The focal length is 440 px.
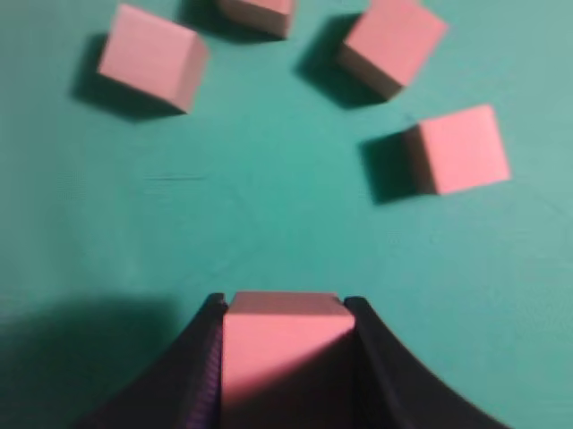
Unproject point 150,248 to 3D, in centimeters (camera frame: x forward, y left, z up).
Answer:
(20.5, 6.4, -2.4)

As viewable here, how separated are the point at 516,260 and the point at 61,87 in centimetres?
22.8

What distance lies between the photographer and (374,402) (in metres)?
0.077

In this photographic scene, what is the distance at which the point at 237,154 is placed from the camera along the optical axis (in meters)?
0.205

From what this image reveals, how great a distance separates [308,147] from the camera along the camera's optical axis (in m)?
0.206

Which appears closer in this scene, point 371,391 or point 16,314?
point 371,391

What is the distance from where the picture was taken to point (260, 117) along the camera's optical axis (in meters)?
0.205

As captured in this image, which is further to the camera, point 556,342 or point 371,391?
point 556,342

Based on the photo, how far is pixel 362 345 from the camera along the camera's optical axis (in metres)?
0.091

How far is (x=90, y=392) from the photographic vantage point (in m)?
0.207

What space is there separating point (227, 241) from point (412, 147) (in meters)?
0.095

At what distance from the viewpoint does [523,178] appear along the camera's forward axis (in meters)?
0.211

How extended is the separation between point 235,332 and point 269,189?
114mm

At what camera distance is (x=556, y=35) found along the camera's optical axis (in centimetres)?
20.6

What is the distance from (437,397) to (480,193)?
0.156m

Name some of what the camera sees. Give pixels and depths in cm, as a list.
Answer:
- cube (285, 343): 9.4 cm

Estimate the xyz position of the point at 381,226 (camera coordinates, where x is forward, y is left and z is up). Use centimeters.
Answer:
(20.8, -4.4, -1.3)
